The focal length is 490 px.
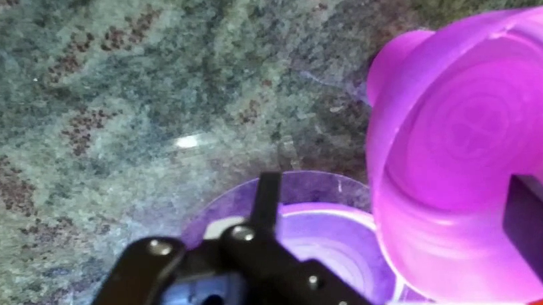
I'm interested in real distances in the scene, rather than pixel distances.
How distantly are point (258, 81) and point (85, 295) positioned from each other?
180 millimetres

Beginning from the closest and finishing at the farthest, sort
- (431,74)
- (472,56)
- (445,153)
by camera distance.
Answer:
1. (431,74)
2. (472,56)
3. (445,153)

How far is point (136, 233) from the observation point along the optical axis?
306 millimetres

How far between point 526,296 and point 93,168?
0.226 metres

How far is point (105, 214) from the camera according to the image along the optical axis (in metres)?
0.296

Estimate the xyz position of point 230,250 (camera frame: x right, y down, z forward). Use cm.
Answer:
(-0.9, 2.2, 11.3)

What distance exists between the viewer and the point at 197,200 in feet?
0.991

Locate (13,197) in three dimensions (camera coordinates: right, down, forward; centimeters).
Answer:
(-14.3, 2.5, 28.2)

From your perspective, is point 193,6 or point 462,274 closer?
point 462,274

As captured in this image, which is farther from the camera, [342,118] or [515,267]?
[342,118]

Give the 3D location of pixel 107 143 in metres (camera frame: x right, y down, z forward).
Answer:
(-0.089, -0.005, 0.275)

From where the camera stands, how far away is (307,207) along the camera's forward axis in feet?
1.010

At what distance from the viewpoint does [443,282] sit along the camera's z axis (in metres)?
0.192

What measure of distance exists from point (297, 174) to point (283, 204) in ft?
0.076

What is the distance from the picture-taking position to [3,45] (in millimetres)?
243

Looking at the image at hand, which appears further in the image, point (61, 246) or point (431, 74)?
point (61, 246)

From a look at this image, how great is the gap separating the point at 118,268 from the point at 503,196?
0.182 m

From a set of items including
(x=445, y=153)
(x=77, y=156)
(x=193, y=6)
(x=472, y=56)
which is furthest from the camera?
(x=77, y=156)

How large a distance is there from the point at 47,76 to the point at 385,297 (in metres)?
0.270

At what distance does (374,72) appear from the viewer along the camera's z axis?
0.875 feet

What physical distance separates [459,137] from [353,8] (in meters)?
0.097

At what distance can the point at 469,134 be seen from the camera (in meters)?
0.204

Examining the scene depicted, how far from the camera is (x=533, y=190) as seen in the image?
0.141 m
